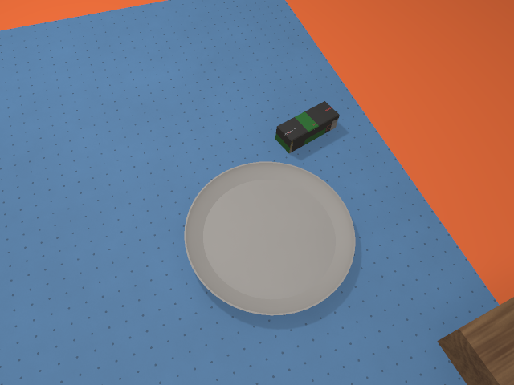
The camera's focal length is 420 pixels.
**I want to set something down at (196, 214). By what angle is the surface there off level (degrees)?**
30°

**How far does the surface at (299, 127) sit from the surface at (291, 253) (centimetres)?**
12.7 cm

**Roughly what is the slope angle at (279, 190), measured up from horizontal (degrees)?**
0°

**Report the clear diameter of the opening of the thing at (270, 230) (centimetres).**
14.4 cm

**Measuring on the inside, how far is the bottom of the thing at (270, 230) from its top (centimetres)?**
0.8 cm

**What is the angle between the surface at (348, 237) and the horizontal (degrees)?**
33°

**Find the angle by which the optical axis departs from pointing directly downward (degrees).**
33°

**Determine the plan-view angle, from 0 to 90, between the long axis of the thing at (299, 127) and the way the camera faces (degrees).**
50°

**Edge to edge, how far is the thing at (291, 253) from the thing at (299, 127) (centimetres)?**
2.1 cm

